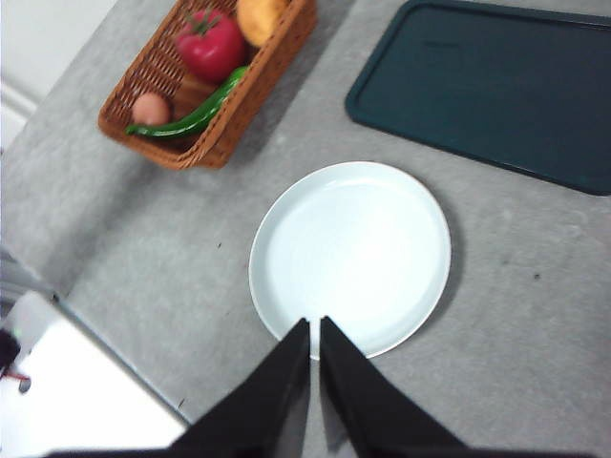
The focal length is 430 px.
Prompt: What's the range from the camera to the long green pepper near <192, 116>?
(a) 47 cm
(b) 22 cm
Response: a

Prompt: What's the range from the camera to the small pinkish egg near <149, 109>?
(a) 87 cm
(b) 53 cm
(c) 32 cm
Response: b

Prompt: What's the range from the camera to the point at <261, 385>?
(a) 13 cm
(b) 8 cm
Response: b

